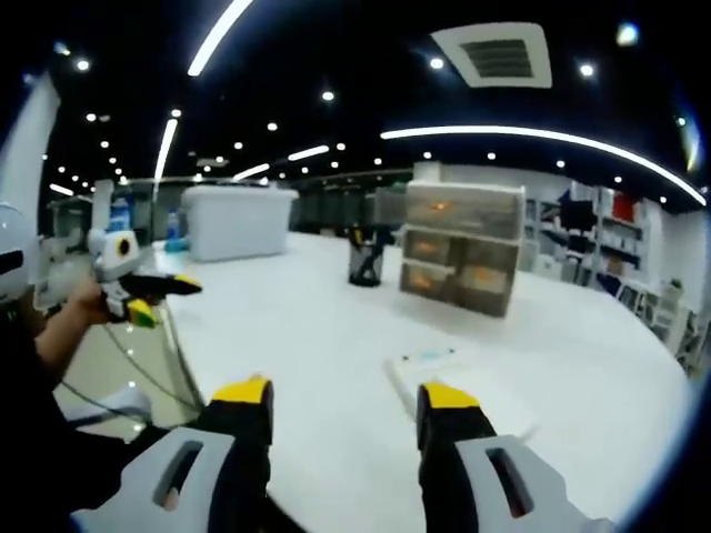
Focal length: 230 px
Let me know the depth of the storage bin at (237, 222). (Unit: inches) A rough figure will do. Roughly 27in.
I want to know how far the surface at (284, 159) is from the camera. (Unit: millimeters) Roughly 5384mm.
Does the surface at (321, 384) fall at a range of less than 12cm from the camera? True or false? False.
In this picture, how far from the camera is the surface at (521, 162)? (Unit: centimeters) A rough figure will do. Roughly 361cm.
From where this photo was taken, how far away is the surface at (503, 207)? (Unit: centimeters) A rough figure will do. Roughly 31cm.
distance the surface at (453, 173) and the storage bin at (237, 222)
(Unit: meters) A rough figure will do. Roughly 5.39m.
